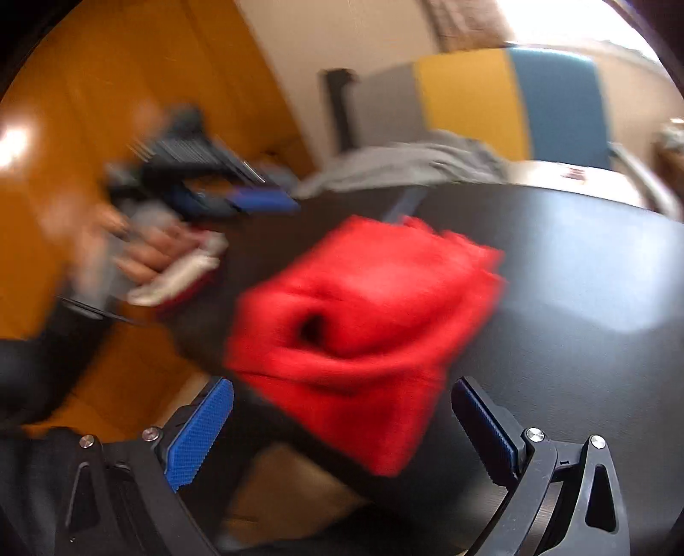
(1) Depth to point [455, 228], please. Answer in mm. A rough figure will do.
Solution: 395 mm.
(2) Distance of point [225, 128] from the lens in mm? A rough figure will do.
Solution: 1033 mm.
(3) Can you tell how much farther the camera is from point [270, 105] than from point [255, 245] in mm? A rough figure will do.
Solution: 533 mm.
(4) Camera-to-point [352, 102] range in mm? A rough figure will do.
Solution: 980 mm.
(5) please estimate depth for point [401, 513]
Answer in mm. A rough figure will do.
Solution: 158 mm.
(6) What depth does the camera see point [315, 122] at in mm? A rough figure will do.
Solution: 1365 mm.
